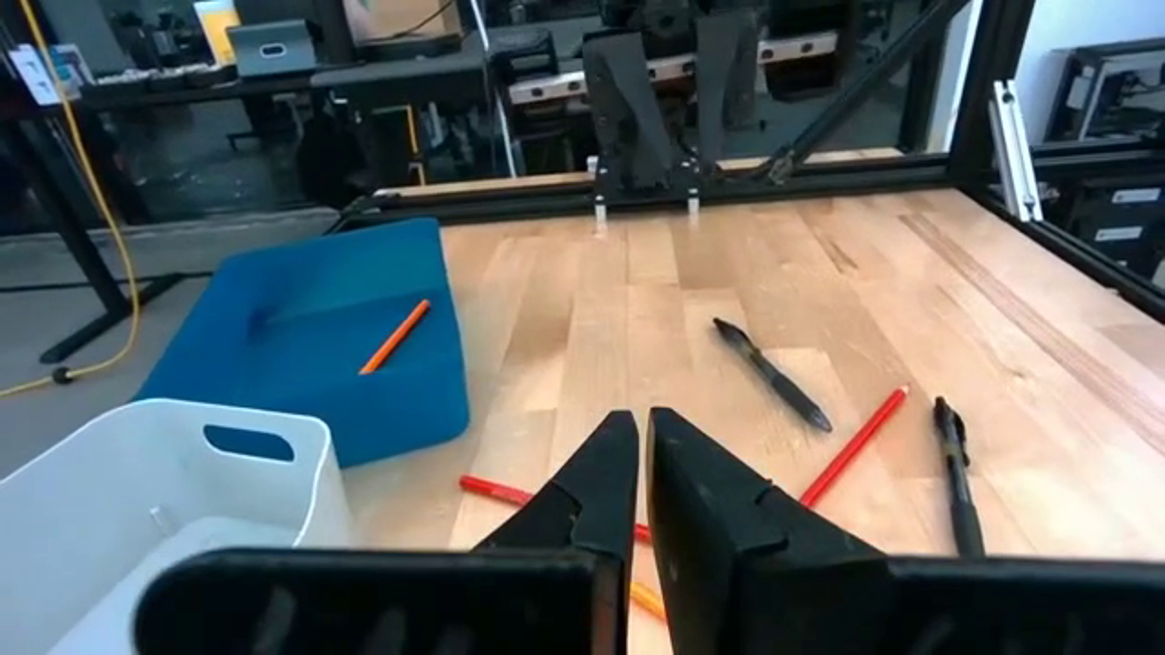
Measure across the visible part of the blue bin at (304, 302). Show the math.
True span ~ 22.2 cm
Edge pixels: (139, 391), (457, 327)
Apparent span = sqrt((457 - 139)**2 + (391 - 327)**2) = 324 px
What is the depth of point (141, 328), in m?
2.40
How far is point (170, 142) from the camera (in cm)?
321.4
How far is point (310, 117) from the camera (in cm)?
312.9
